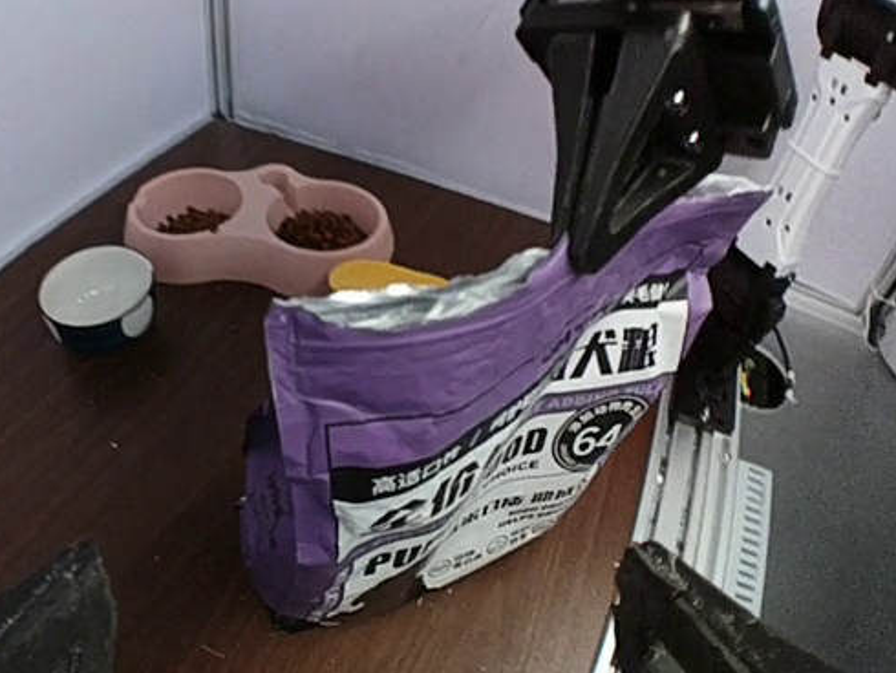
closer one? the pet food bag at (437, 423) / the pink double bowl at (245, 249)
the pet food bag
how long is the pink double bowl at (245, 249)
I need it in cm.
28.6 centimetres
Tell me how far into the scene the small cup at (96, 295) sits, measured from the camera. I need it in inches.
22.4 inches
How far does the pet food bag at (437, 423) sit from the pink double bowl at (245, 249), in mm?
457 millimetres
